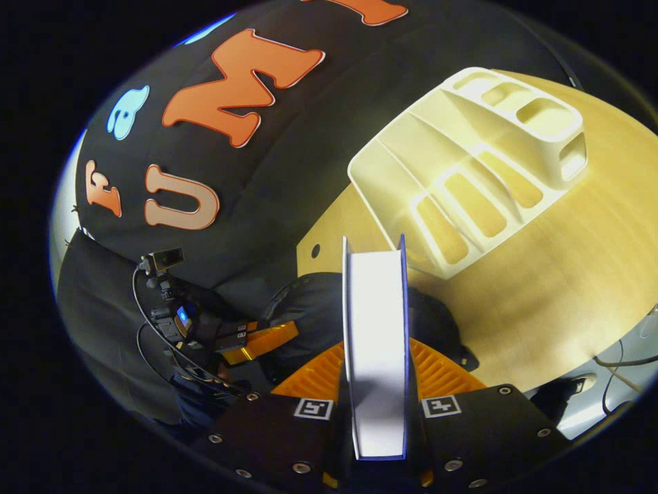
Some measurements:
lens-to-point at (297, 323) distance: 27.8 centimeters
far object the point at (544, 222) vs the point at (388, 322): the point at (544, 222)
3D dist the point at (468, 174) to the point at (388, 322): 38.6 centimeters
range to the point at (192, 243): 78.7 centimeters
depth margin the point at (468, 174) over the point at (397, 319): 23.0 centimeters
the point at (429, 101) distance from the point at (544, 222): 28.4 centimeters
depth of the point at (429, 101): 26.1 centimeters
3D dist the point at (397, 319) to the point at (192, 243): 91.1 centimeters
